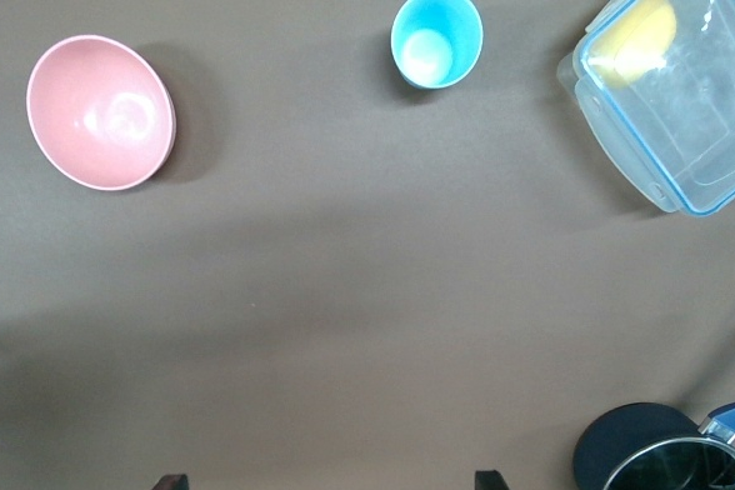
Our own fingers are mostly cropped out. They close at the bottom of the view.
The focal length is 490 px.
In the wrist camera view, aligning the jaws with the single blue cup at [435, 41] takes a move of 8.1 cm right and 27.5 cm up.
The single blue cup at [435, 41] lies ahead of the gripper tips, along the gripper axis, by 33.7 cm.
